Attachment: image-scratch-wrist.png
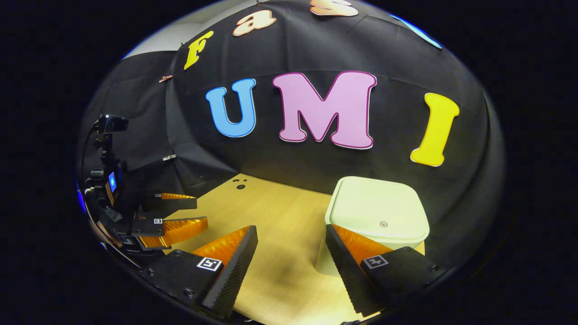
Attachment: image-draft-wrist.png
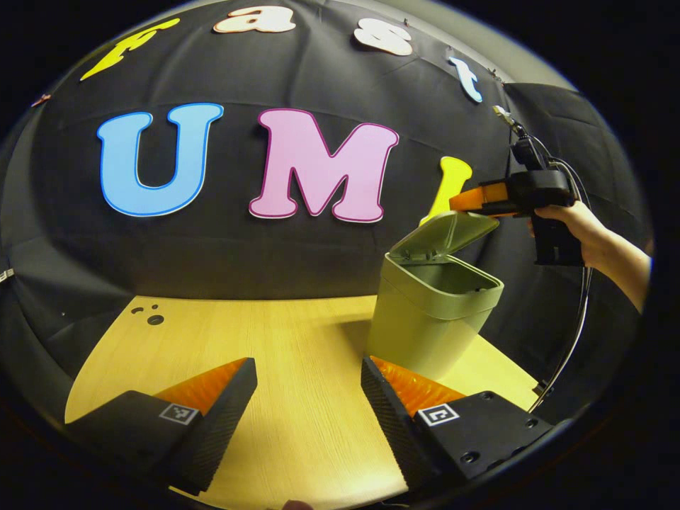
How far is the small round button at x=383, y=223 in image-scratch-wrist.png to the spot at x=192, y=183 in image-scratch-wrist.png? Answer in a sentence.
distance from the small round button at x=383, y=223 in image-scratch-wrist.png to the spot at x=192, y=183 in image-scratch-wrist.png is roughly 97.0 centimetres

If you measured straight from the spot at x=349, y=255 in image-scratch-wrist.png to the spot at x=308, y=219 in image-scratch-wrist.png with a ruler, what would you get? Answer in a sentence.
As the crow flies, the spot at x=349, y=255 in image-scratch-wrist.png to the spot at x=308, y=219 in image-scratch-wrist.png is 50.2 centimetres.

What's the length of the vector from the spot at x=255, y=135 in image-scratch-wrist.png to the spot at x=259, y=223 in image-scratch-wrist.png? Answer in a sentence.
Going straight from the spot at x=255, y=135 in image-scratch-wrist.png to the spot at x=259, y=223 in image-scratch-wrist.png covers 42.5 centimetres.

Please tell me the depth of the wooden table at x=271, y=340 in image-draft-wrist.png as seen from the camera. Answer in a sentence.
As far as I can tell, the wooden table at x=271, y=340 in image-draft-wrist.png is 49.6 centimetres from the camera.

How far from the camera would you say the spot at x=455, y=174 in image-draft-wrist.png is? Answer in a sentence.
Measured from the camera, the spot at x=455, y=174 in image-draft-wrist.png is 63.9 centimetres away.

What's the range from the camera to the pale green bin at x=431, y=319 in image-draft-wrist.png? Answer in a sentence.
Looking through the camera, the pale green bin at x=431, y=319 in image-draft-wrist.png is about 31.5 centimetres away.

